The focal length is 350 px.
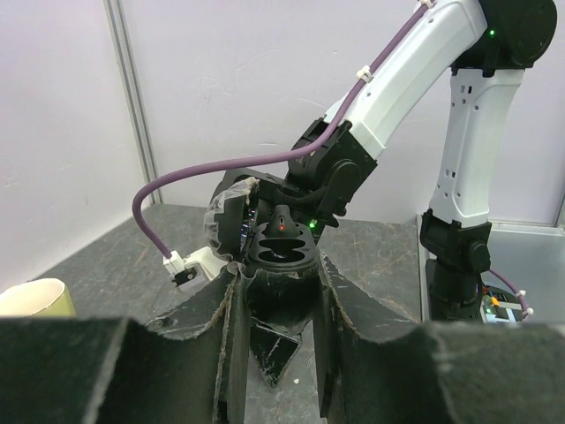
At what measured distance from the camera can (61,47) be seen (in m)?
0.710

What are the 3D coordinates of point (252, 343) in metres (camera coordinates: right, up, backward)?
(-0.038, -0.142, -0.378)

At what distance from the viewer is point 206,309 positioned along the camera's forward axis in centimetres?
8.5

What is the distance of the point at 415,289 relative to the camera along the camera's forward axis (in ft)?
1.891

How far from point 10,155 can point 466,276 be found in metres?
0.808

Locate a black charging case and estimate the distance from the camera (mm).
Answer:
[271, 346], 376 mm

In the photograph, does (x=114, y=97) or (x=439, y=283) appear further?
(x=114, y=97)

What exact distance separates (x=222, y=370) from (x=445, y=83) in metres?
0.763

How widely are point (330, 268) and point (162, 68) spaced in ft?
2.911

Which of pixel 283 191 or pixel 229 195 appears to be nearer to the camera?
pixel 229 195

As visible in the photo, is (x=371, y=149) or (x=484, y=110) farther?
(x=484, y=110)

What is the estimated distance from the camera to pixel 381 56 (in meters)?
0.353

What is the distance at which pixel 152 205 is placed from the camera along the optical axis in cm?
96.7

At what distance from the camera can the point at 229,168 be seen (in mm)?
318

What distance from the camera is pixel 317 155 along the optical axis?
0.335 m

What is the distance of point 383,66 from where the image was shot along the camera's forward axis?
1.127ft

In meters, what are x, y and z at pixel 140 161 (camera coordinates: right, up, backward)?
(-0.409, 0.146, -0.962)

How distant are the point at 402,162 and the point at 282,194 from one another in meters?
0.529
